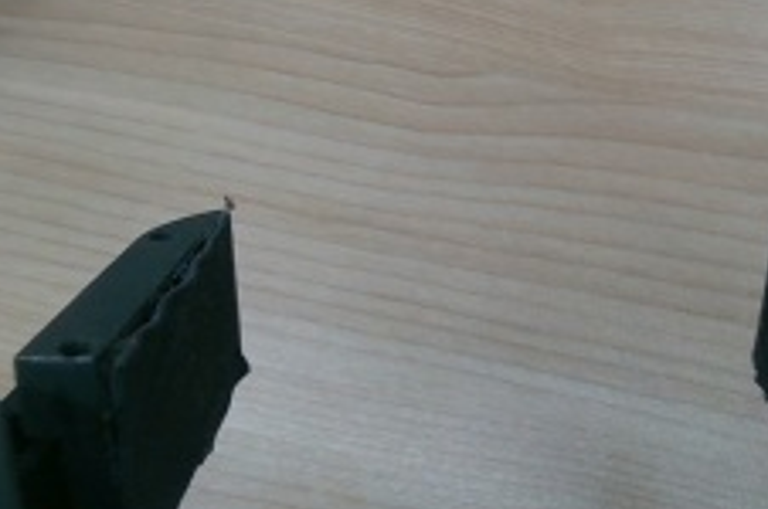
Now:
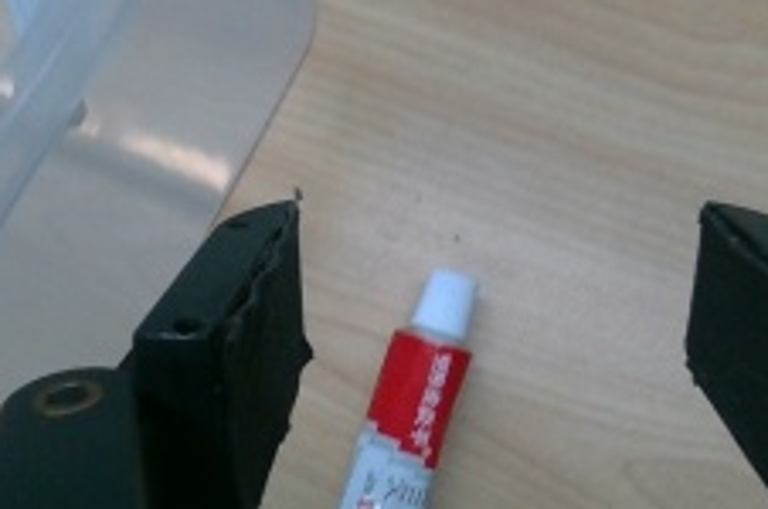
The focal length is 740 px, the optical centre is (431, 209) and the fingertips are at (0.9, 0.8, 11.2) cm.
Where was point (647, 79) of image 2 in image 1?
[384, 125]
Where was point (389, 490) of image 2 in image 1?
out of view
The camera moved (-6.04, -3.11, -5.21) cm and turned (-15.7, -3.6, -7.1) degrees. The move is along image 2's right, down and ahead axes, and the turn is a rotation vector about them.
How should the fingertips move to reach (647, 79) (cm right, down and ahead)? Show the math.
In image 1: (384, 125)
Lens distortion: small
Corrected for the turn = (384, 125) rotated by (15.7, 3.6, 7.1) degrees = (454, -95)
Parallax in x = 454 - 647 = -193 px
Pixels from centre = 454 - 431 = 23 px
Depth = (focal length · move right - pixels from centre · move ahead) / parallax = (740 · (-6.04) - 23 · (-5.21)) / (-193) = (-4469.6 - (-119.83)) / (-193) = -4349.77 / (-193) = 22.5 cm
Right of the camera = (x - centre x) · depth / focal length = (647 - 431) · 22.5 / 740 = 6.6 cm
Down from the camera = (y - centre y) · depth / focal length = (79 - 209) · 22.5 / 740 = -4.0 cm
From the fingertips = (right, down, depth) - fingertips = (6.6, -4.0, 22.5) - (0.9, 0.8, 11.2) = (5.7, -4.8, 11.3) cm
Between the fingers? no
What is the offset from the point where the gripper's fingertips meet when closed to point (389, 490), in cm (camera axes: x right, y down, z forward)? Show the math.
In image 1: out of view, so can't triangulate
Estimated depth ≈ 17.8 cm
Right of the camera = (x - centre x) · depth / focal length = (389 - 431) · 17.8 / 740 = -1.0 cm
Down from the camera = (y - centre y) · depth / focal length = (490 - 209) · 17.8 / 740 = 6.8 cm
From the fingertips = (right, down, depth) - fingertips = (-1.0, 6.8, 17.8) - (0.9, 0.8, 11.2) = (-1.9, 6.0, 6.6) cm
Between the fingers? no
